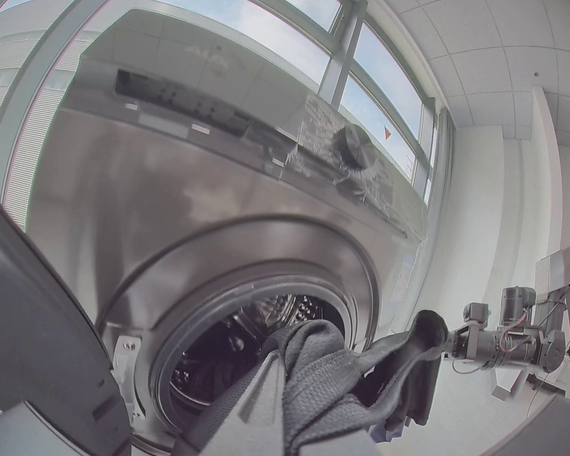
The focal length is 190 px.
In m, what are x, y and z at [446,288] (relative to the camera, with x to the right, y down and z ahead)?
(1.758, 0.612, 1.637)

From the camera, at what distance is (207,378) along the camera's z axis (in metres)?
0.35

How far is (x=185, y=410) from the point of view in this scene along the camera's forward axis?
19.7 centimetres

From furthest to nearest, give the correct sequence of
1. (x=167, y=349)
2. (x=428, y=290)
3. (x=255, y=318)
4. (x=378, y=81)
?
(x=428, y=290)
(x=378, y=81)
(x=255, y=318)
(x=167, y=349)

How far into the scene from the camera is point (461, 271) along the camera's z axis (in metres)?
1.57

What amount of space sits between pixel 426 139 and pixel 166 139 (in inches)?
104.08

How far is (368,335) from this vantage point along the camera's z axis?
0.34 metres

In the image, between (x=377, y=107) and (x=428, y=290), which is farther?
(x=428, y=290)

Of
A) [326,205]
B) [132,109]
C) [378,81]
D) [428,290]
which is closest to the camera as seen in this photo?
[132,109]

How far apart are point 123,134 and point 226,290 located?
6.46 inches

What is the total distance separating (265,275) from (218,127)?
0.491 ft

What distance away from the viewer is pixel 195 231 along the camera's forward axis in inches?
6.15

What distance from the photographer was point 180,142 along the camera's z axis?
0.14 m

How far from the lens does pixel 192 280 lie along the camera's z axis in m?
0.17

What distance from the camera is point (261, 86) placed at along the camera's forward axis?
0.16 metres

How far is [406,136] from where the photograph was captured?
5.185ft

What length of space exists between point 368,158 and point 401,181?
0.429ft

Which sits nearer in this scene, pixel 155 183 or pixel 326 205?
pixel 155 183

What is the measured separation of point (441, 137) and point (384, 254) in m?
2.59

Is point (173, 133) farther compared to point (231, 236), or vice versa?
point (231, 236)

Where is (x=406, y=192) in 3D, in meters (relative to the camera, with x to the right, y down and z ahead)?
(0.222, -0.070, 0.317)

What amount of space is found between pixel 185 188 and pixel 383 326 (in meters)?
0.44

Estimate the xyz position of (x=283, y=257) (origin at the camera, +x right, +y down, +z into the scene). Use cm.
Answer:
(-0.2, 3.2, 21.3)
